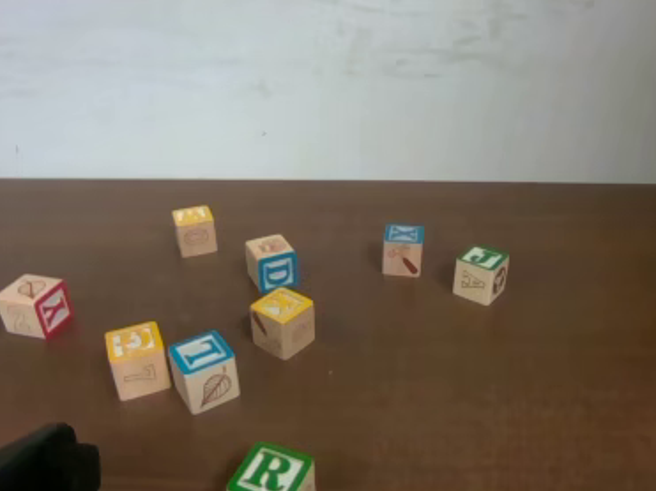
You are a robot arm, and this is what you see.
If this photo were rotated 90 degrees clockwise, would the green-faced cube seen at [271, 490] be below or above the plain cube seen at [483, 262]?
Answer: above
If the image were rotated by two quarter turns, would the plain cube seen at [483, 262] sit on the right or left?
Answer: left
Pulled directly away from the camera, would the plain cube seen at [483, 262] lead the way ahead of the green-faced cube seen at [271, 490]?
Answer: yes
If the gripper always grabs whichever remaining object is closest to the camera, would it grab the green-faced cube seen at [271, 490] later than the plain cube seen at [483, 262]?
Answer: no
